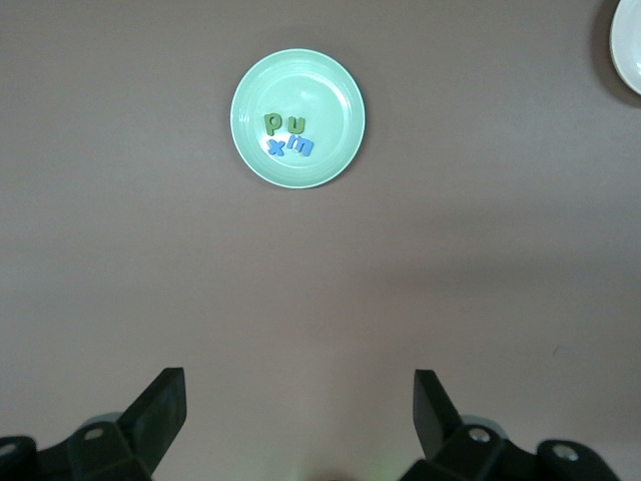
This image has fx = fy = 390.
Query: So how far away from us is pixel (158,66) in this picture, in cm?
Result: 59.2 centimetres
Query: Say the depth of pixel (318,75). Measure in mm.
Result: 576 millimetres
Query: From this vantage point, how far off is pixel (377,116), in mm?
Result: 590 millimetres
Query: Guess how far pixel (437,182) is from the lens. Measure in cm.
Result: 60.3 centimetres
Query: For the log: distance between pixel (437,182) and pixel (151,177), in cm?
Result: 45.4 centimetres
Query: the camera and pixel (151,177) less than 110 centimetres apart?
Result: Yes
